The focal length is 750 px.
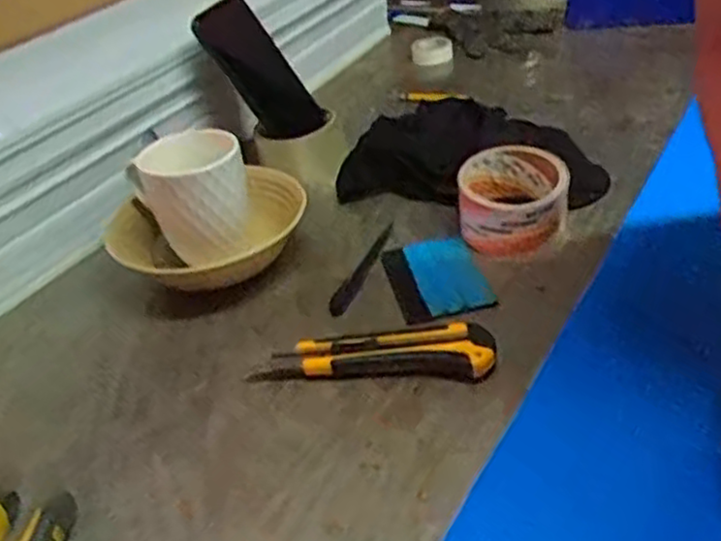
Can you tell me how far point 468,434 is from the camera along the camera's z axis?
0.47m

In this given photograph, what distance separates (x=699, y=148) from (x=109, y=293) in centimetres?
55.9

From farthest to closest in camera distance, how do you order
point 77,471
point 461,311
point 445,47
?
point 445,47 > point 461,311 > point 77,471

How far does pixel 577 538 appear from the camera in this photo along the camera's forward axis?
15.90 inches

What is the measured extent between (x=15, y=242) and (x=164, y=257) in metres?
0.12

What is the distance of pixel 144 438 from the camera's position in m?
0.50

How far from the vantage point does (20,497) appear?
44.8cm

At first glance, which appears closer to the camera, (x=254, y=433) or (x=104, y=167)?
(x=254, y=433)

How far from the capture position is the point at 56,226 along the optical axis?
2.215 ft

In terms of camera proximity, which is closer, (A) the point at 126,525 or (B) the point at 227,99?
(A) the point at 126,525

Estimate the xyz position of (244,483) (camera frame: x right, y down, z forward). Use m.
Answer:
(-0.070, 0.129, 0.455)

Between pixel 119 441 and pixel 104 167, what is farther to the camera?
pixel 104 167

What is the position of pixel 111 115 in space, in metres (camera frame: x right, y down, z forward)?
(-0.235, -0.146, 0.710)

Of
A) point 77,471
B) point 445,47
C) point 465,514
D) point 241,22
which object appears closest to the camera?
point 465,514

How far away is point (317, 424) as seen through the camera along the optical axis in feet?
1.60

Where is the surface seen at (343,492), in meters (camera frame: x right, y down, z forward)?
(-0.010, 0.131, 0.443)

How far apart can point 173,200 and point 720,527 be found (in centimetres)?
42.7

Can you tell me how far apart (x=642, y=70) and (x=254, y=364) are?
0.67m

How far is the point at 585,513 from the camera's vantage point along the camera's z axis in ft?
1.35

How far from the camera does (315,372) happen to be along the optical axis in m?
0.52

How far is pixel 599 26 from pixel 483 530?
2.514 feet

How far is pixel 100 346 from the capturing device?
0.62 metres

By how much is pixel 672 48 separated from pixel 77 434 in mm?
847
